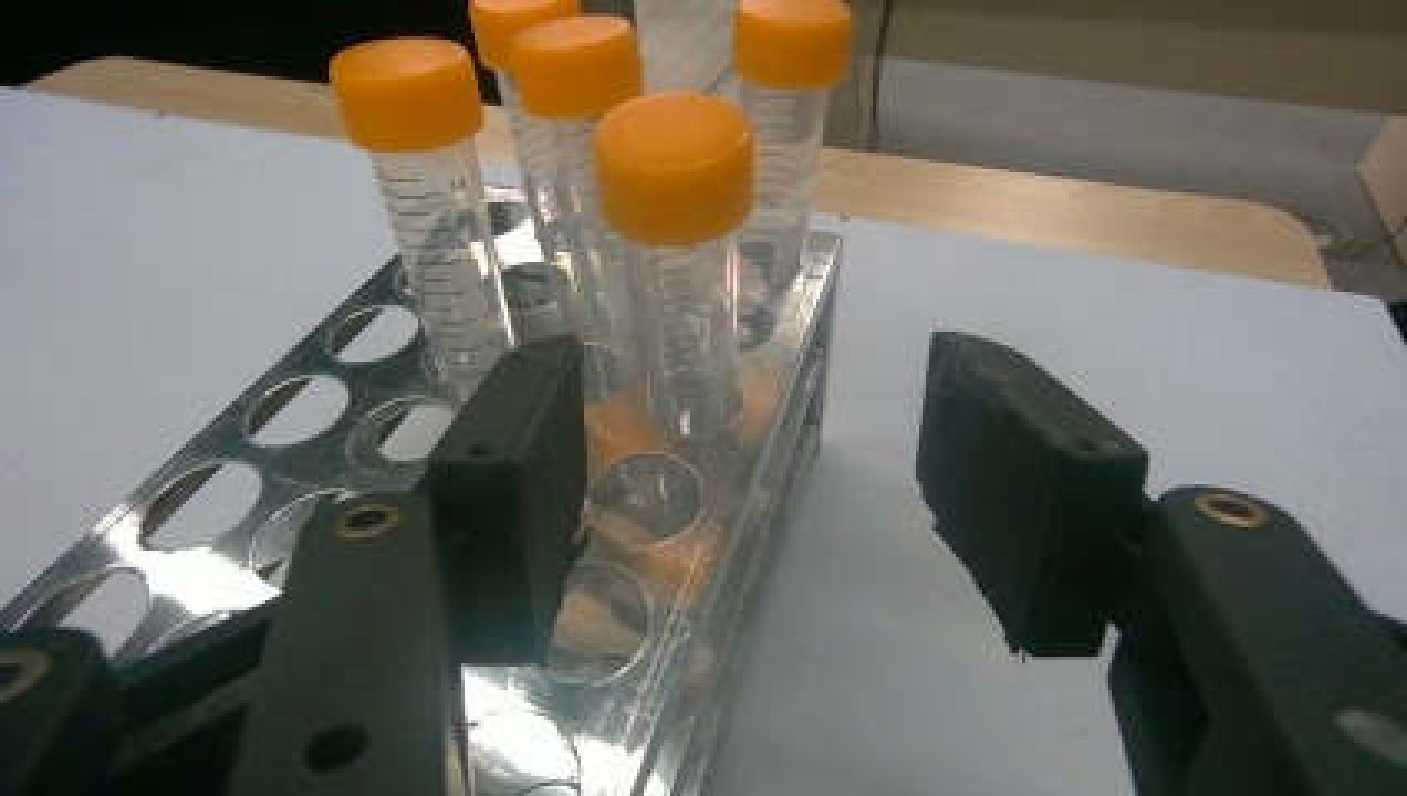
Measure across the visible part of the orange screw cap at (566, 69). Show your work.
Actual span ≈ 2.0 cm
Edges: (519, 79), (640, 55)
Span in pixels = sqrt((640 - 519)^2 + (79 - 55)^2) = 123 px
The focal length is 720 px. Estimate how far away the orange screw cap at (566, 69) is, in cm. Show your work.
Depth = focal length * actual span / span in pixels = 720 * 2.0 / 123 = 11.7 cm
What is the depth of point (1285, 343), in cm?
25.2
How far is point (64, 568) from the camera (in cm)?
11.2
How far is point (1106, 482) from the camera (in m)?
0.073
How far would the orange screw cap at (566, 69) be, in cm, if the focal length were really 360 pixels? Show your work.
Depth = focal length * actual span / span in pixels = 360 * 2.0 / 123 = 5.9 cm
